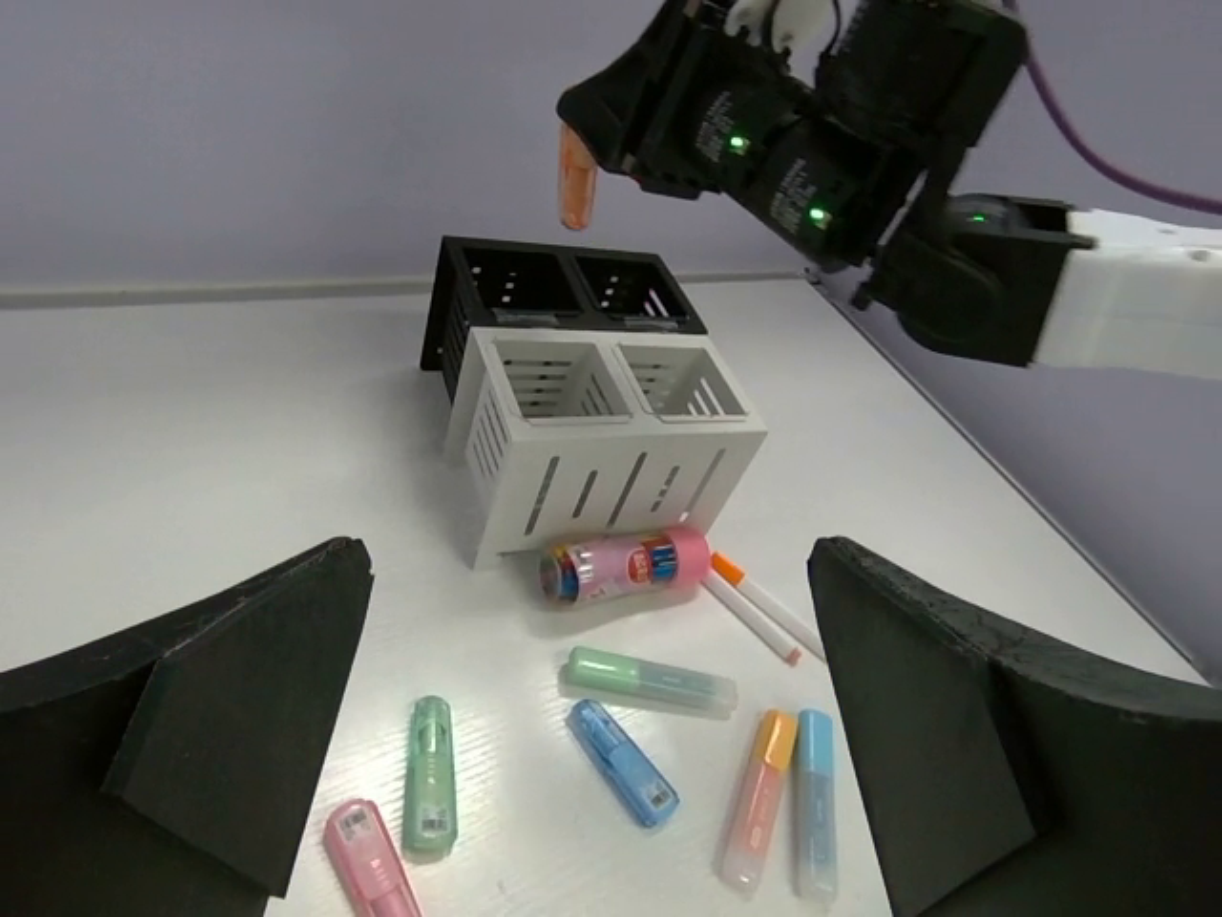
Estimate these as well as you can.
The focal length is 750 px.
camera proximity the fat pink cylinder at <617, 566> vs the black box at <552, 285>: fat pink cylinder
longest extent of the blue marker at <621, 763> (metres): 0.085
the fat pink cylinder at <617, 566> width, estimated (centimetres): 4.1
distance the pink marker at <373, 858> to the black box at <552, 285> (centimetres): 41.2
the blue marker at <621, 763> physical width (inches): 1.1
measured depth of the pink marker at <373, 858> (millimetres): 367
